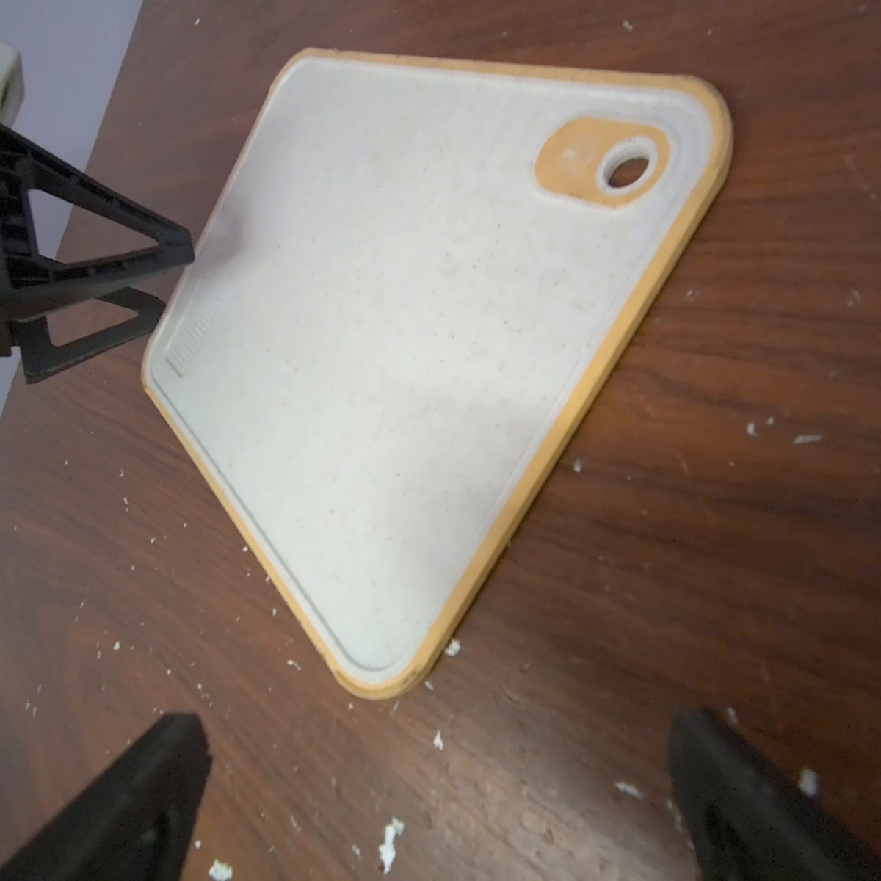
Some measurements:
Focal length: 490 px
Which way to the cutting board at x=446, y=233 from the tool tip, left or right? right
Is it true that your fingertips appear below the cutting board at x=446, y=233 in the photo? yes
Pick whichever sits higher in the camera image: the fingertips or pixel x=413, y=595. pixel x=413, y=595
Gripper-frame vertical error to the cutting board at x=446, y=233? up 7.0 centimetres
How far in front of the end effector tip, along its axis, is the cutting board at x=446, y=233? 13.5 centimetres
